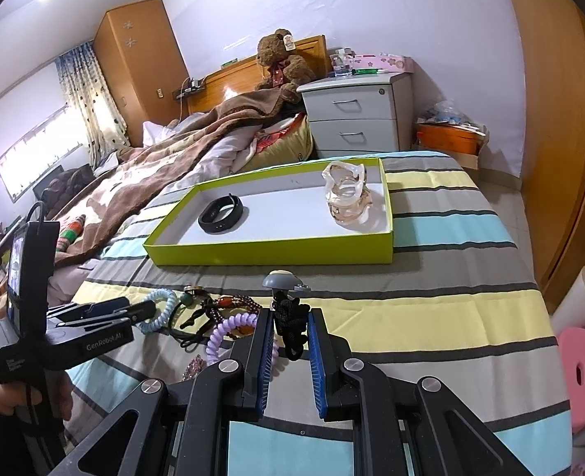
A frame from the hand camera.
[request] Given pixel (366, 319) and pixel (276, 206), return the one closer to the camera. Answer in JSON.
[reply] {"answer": "pixel (366, 319)"}
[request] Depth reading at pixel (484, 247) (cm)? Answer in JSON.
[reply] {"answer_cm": 18.4}
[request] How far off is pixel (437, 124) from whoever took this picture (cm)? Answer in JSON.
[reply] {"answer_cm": 96.8}
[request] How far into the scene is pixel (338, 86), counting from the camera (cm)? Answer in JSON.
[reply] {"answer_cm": 85.6}
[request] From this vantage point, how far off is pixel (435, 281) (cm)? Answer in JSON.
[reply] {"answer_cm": 17.6}
